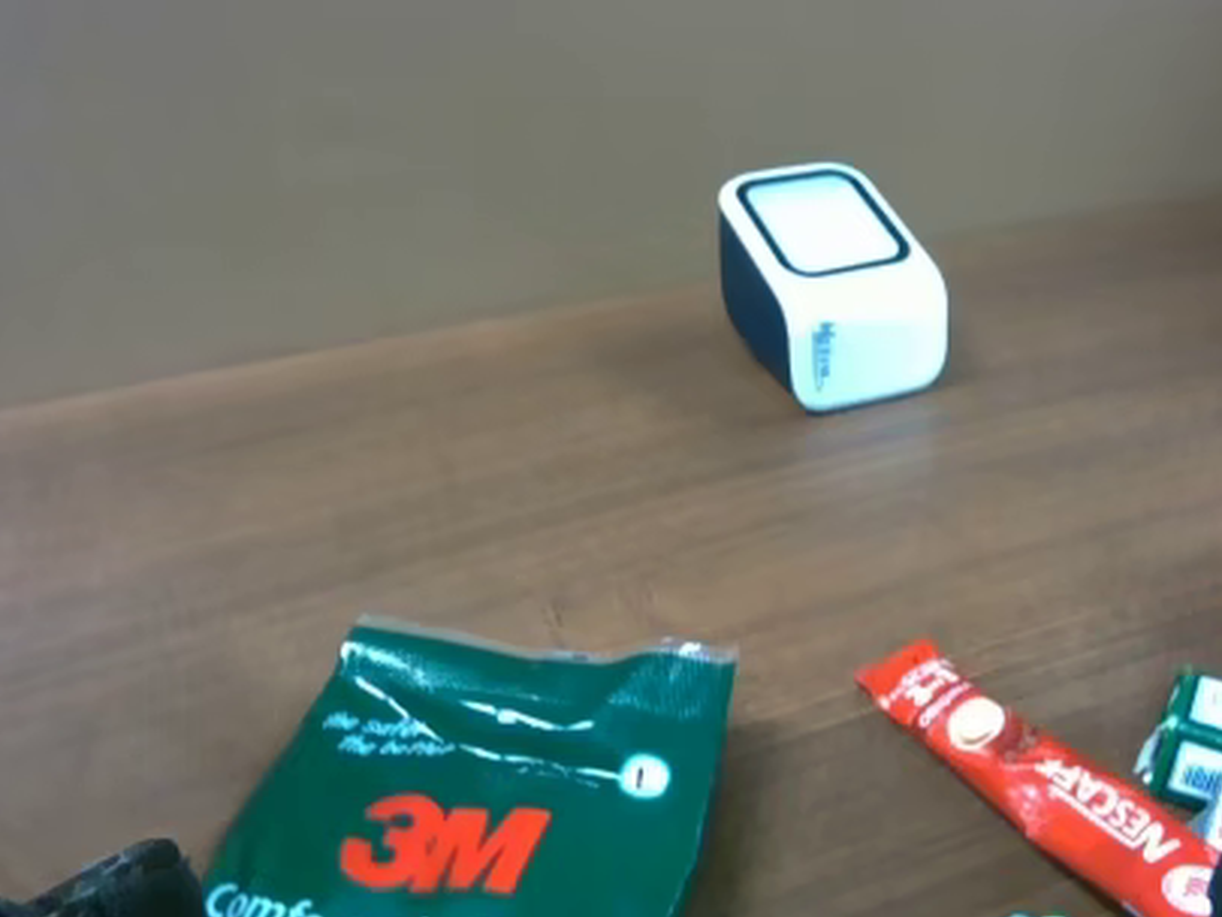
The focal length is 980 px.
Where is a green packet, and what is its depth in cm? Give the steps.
Location: (451, 873)
Endpoints: (219, 851), (689, 878)
Span in pixels = √((689 - 219)² + (878 - 851)²) = 471 px
Real span ≈ 13.3 cm
Distance from the camera = focal length × real span / span in pixels = 980 × 13.3 / 471 = 27.7 cm
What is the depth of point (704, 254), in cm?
63.1
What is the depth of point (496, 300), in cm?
59.9
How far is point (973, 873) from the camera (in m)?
0.279
